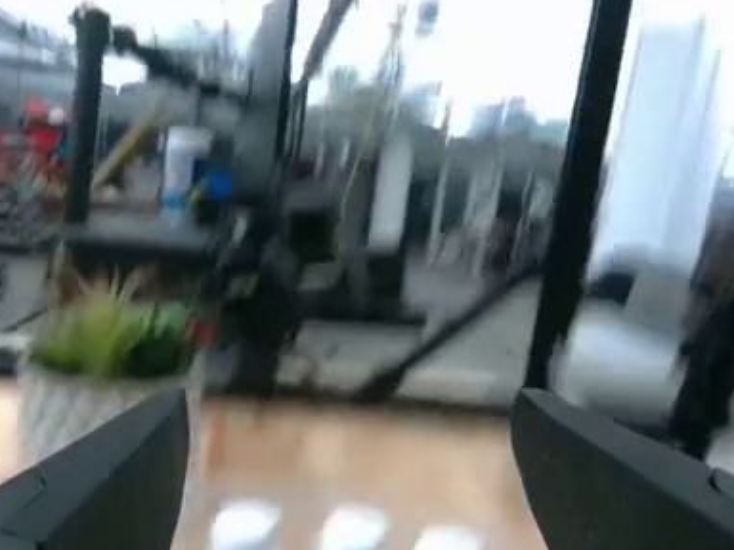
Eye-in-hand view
<question>Verify: the surface at (x=171, y=449) has smaller depth from the camera than the surface at (x=150, y=388). Return a boolean.</question>
<answer>true</answer>
<question>depth check: the surface at (x=618, y=436) vs the surface at (x=314, y=247), which is farther</question>
<answer>the surface at (x=314, y=247)</answer>
<question>Are the camera and the surface at (x=52, y=484) separated by more than 100 mm? Return a boolean.</question>
<answer>false</answer>
<question>closer one? the surface at (x=673, y=526) / the surface at (x=190, y=331)</question>
<answer>the surface at (x=673, y=526)</answer>
<question>Let me check the distance from the surface at (x=52, y=484) to the surface at (x=618, y=436).</question>
<answer>74 mm</answer>
